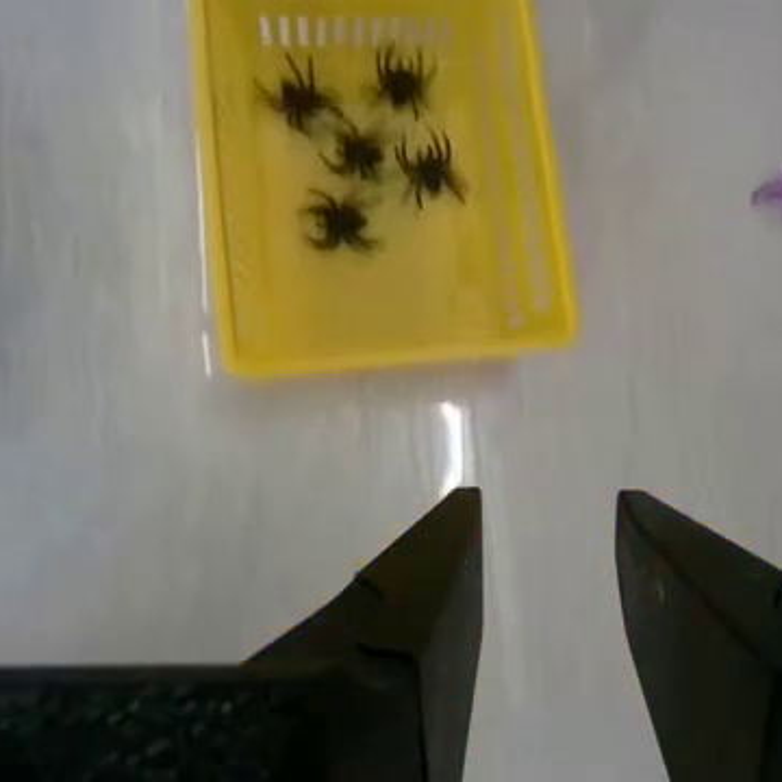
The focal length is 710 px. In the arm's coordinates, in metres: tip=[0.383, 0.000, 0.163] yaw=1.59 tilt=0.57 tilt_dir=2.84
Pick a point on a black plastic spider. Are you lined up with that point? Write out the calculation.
Black plastic spider: pixel (431, 174)
Going straight down, the gripper lands at: (430, 529)
Gap right in the image ≈ -0.003 m
Gap up in the image ≈ 0.140 m
Image right, in the arm's axes = (cos(yaw), sin(yaw)) = (cos(1.59), sin(1.59)) = (-0.019, 1.000)
Image up, in the arm's axes = (-sin(yaw), cos(yaw)) = (-1.000, -0.019)
Move = gap right × image right + gap up × image up = -0.003 × (-0.019, 1.000) + 0.140 × (-1.000, -0.019) = (-0.140, -0.006) m
New position = tip + move = (0.383, 0.000) + (-0.140, -0.006) = (0.243, -0.006) m
Distance to move = √((-0.140)² + (-0.006)²) = 0.140 m
Lined up (within 0.02 m)? 0.140 ≥ 0.02, so no
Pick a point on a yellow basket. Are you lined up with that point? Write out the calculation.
Yellow basket: pixel (461, 292)
Going straight down, the gripper lands at: (430, 529)
Gap right in the image ≈ 0.010 m
Gap up in the image ≈ 0.093 m
Image right, in the arm's axes = (cos(yaw), sin(yaw)) = (cos(1.59), sin(1.59)) = (-0.019, 1.000)
Image up, in the arm's axes = (-sin(yaw), cos(yaw)) = (-1.000, -0.019)
Move = gap right × image right + gap up × image up = 0.010 × (-0.019, 1.000) + 0.093 × (-1.000, -0.019) = (-0.093, 0.008) m
New position = tip + move = (0.383, 0.000) + (-0.093, 0.008) = (0.290, 0.008) m
Distance to move = √((-0.093)² + 0.008²) = 0.093 m
Lined up (within 0.02 m)? 0.093 ≥ 0.02, so no
